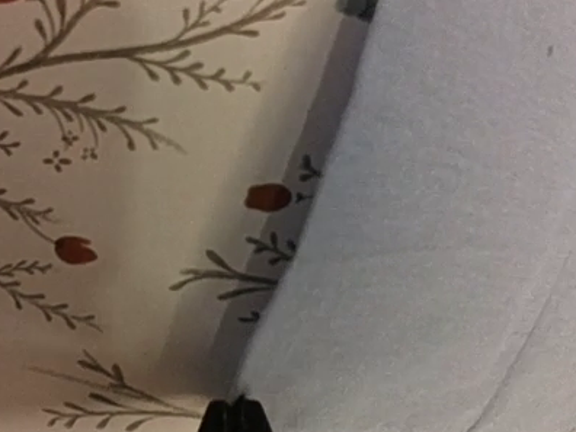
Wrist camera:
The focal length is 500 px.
(1) How far does the point at x=504, y=240 lie from the point of view of this shot?
Solution: Approximately 0.118 m.
(2) Which one is closer up, the point at x=508, y=15 or the point at x=16, y=125?
Solution: The point at x=16, y=125.
(3) dist the point at x=261, y=89 to the point at x=508, y=15?
Solution: Approximately 0.056 m.
(4) Tell me the distance between the point at x=486, y=70 and the point at x=504, y=240.
Solution: Approximately 0.044 m.
(5) Distance of the point at x=54, y=269 from the lens?
Solution: Approximately 0.081 m.
